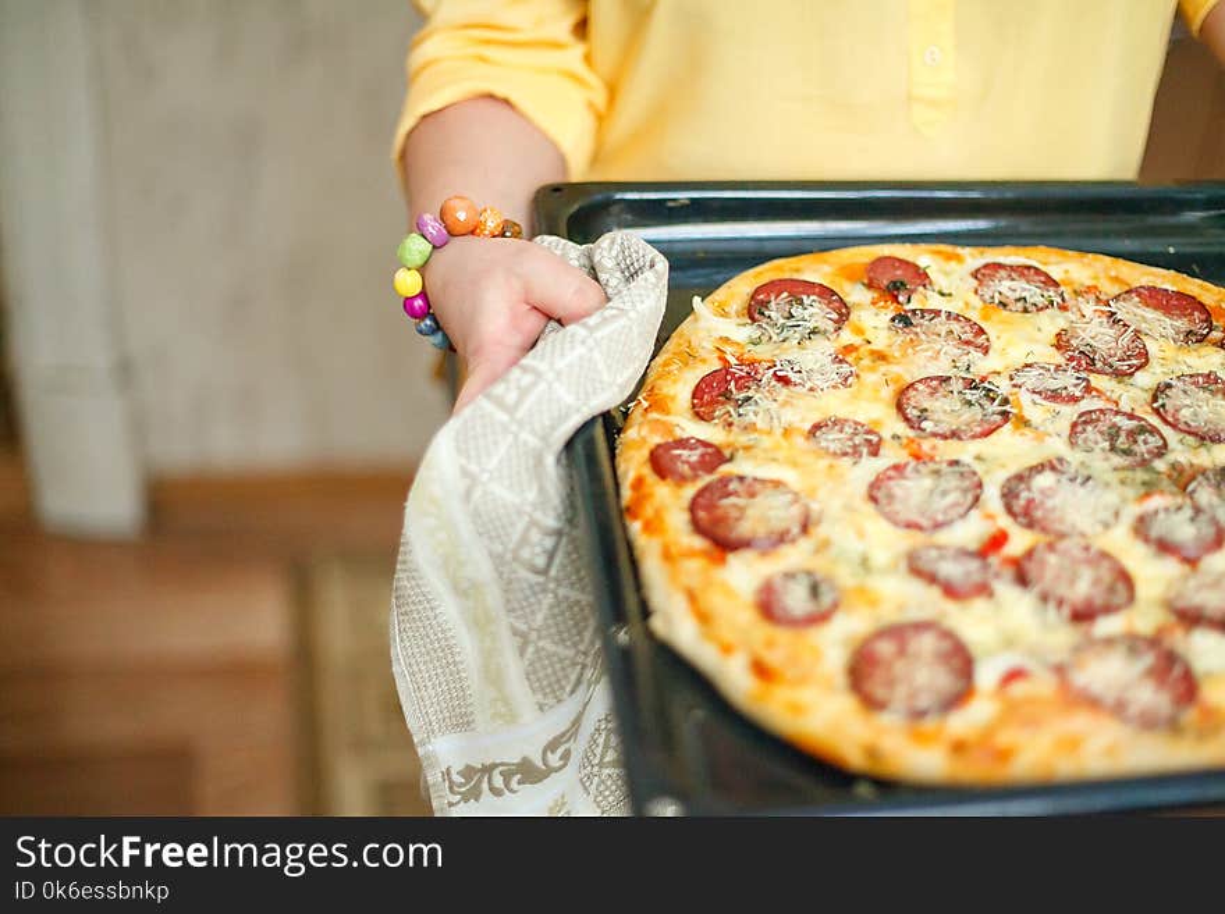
(1) Compute the norm of the vector from the patterned dish towel at (521,571) to the beaded bracelet at (435,238). In m, please. No need to be exact. Just the number.
Solution: 0.20
(2) Compute the norm of the vector from the surface at (781,106) to the pepperoni slice at (1132,679). In m, please. No need to be exact. Just the number.
Solution: 0.40
(3) Compute the norm of the vector from the surface at (1048,61) to the surface at (518,34). In m, please. No need to be exact. Just the number.
Solution: 0.29
(4) Estimate the camera's range to the pepperoni slice at (1132,679). In m, please. No need to be exact. Just the number.
Solution: 0.85
(5) Depth check: is the patterned dish towel in front of the surface at (1048,61) from the camera's point of view? Reply YES or NO.
Solution: YES
